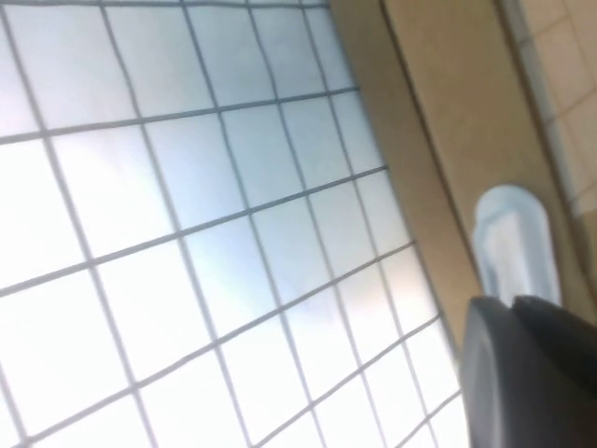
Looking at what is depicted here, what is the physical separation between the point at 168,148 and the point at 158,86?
0.028 m

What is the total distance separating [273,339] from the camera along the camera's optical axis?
269mm

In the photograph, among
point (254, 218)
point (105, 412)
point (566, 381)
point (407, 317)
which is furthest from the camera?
point (407, 317)

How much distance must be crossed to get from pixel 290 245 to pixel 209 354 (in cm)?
7.2

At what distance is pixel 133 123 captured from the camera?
239 millimetres

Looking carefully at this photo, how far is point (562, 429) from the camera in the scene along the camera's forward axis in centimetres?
7.3

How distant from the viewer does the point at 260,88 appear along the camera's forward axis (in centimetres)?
29.2

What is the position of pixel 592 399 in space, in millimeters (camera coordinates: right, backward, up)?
(42, -78, -23)

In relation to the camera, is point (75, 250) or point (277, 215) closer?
point (75, 250)

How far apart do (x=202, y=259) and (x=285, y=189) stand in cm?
6.5

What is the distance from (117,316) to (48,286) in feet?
0.092

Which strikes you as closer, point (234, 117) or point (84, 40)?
point (84, 40)

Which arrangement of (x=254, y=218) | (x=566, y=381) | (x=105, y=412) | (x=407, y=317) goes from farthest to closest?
(x=407, y=317), (x=254, y=218), (x=105, y=412), (x=566, y=381)

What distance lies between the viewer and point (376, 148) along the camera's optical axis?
0.351 m

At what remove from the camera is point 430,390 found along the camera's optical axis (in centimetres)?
34.3

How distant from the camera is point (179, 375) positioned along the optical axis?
23.3 centimetres

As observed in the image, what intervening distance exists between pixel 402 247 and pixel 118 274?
18.7 cm

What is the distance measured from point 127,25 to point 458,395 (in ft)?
0.957

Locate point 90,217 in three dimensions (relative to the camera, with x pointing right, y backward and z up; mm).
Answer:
(-78, -219, 5)

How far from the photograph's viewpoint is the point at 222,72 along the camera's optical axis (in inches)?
10.86

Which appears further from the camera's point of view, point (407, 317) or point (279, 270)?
point (407, 317)

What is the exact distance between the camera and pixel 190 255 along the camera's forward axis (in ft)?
0.809

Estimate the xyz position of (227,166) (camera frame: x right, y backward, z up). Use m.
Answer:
(-0.030, -0.268, 0.030)
